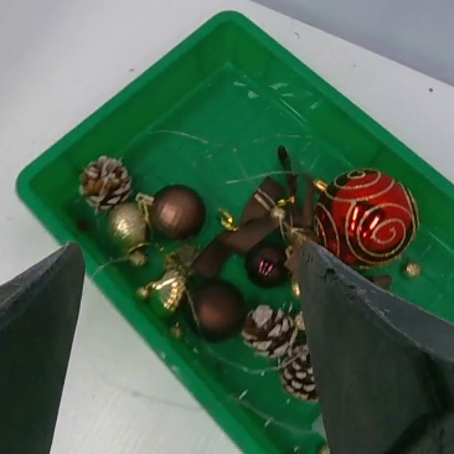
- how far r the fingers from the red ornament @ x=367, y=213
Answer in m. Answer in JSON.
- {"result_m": 0.235}
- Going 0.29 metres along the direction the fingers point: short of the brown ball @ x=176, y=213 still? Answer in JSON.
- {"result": false}
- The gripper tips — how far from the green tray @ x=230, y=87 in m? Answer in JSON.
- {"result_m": 0.344}
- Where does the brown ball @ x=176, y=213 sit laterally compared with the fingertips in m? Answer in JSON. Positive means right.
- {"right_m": -0.017}
